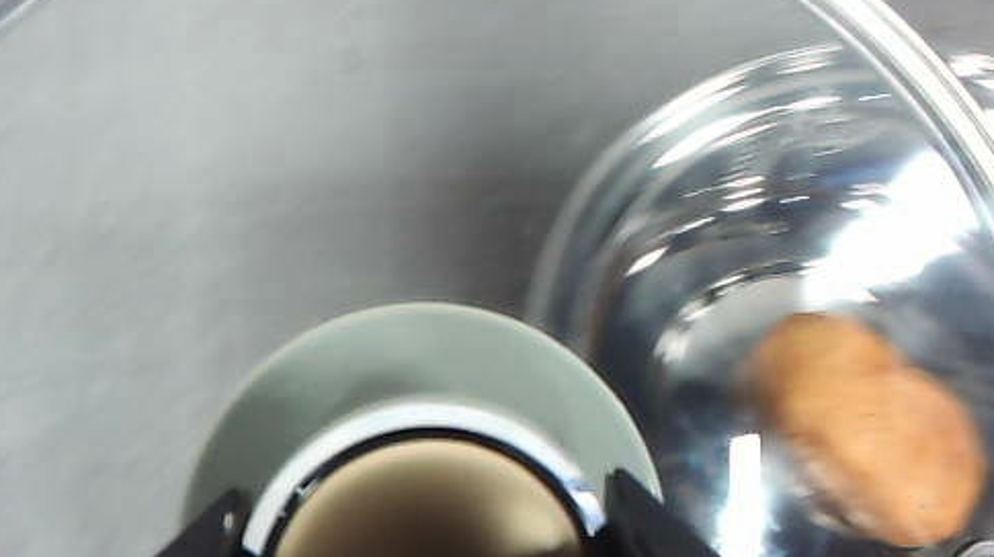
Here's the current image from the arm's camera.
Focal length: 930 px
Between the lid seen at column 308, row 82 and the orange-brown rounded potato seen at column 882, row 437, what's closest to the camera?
orange-brown rounded potato

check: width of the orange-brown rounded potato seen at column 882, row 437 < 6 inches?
yes

